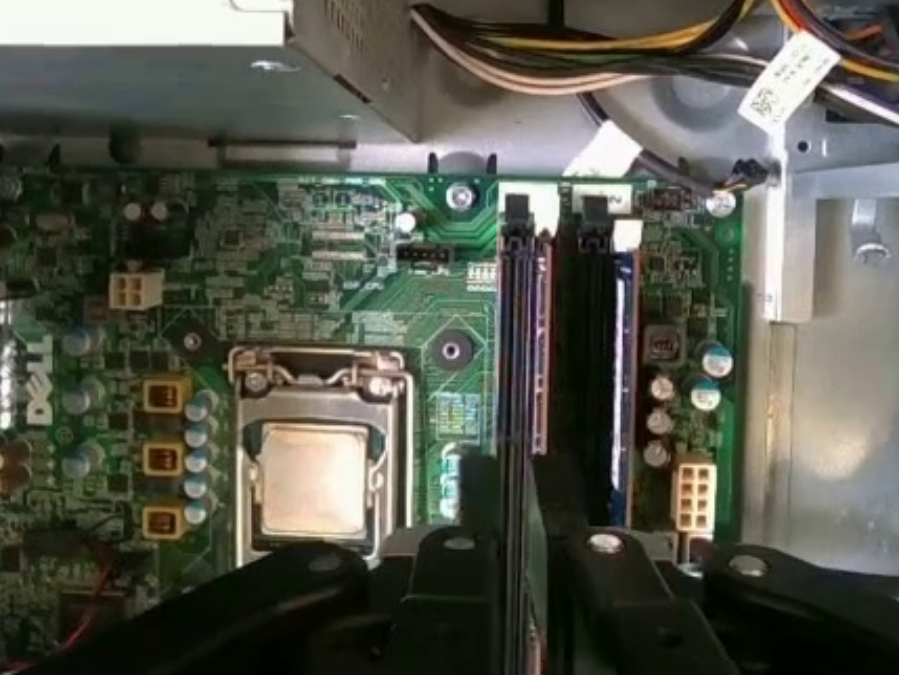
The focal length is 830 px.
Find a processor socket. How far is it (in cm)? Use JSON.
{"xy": [323, 411], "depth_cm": 23.3}
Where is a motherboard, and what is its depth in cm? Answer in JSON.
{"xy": [160, 376], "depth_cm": 23.6}
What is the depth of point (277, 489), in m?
0.235
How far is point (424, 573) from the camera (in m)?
0.109
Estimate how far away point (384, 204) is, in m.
0.235
